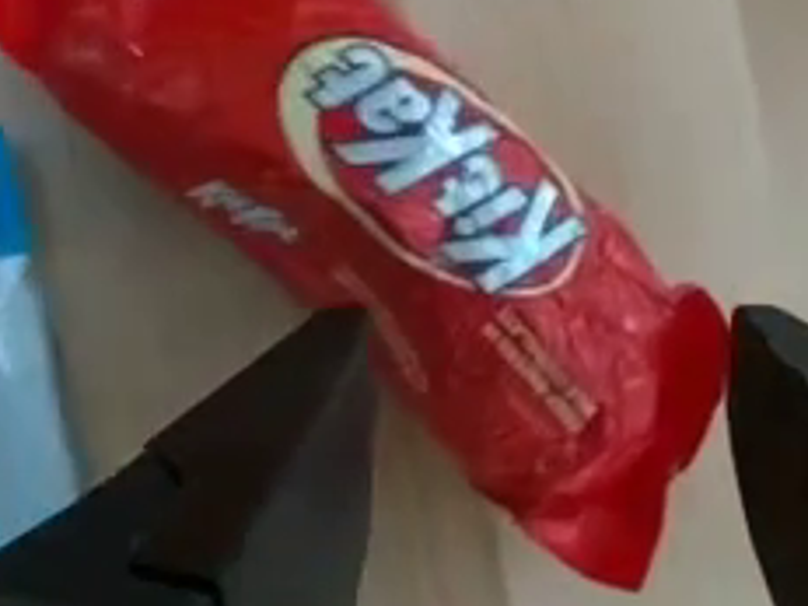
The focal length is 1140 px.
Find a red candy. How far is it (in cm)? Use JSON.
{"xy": [358, 218], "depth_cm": 11.3}
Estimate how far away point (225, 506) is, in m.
0.068
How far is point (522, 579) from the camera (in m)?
0.138
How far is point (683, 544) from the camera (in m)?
0.145
